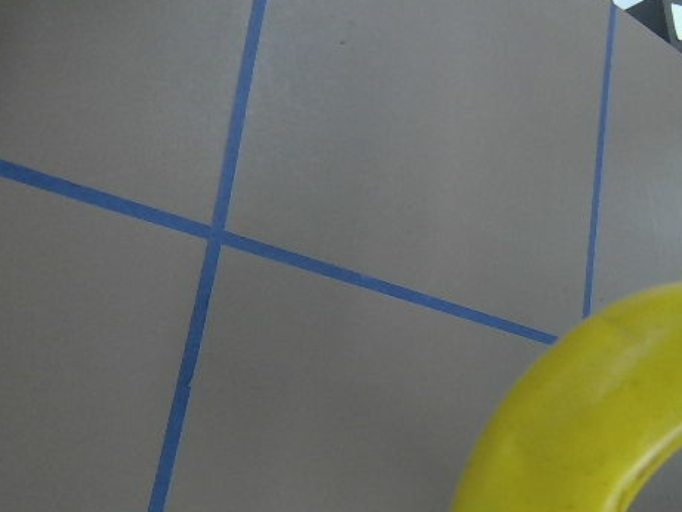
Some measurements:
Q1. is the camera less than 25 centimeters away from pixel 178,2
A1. No.

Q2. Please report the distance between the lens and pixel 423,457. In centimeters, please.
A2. Close to 55.0 centimeters.

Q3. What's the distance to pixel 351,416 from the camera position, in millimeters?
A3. Estimated at 519 millimeters.

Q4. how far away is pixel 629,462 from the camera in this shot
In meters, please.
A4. It's roughly 0.151 meters from the lens.

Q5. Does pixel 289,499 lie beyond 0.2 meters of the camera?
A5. Yes.

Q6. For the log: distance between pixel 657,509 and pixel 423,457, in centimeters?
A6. 32.5 centimeters or so.

